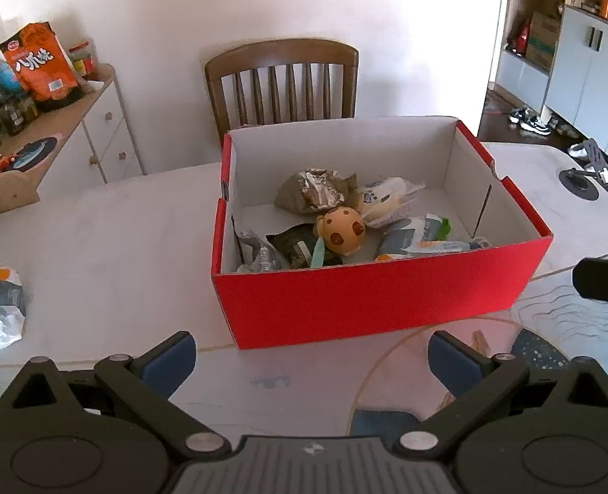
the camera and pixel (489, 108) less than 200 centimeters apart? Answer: no
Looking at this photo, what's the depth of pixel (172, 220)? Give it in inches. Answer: approximately 17.6 inches
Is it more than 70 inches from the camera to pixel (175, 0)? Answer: no
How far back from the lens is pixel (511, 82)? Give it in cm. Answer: approximately 234.4 centimeters
